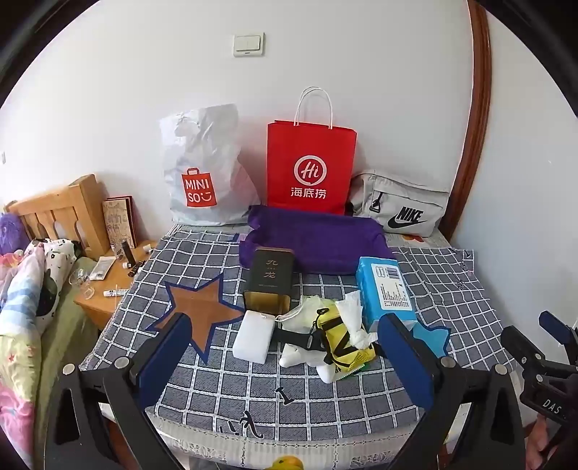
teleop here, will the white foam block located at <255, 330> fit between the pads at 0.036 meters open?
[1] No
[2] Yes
1
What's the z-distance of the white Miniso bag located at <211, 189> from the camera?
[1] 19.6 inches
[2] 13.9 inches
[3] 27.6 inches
1
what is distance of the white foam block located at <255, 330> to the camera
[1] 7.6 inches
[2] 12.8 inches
2
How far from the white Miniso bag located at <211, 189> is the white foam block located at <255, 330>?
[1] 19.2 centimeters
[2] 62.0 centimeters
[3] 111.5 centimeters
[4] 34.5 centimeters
4
